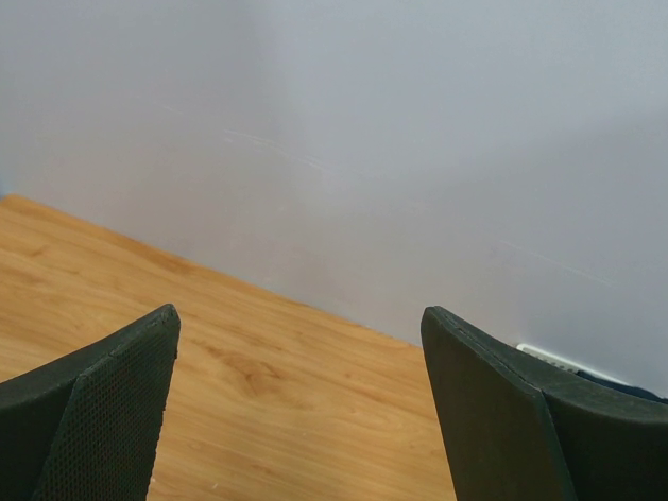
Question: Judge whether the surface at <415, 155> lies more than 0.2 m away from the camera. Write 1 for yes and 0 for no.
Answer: 1

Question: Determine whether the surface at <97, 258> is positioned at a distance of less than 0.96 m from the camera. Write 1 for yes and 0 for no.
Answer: 1

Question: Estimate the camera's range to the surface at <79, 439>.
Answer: 0.077 m

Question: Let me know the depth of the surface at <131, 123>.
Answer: 0.555 m

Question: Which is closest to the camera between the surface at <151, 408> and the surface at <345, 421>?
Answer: the surface at <151, 408>

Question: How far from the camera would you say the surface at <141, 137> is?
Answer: 0.564 m

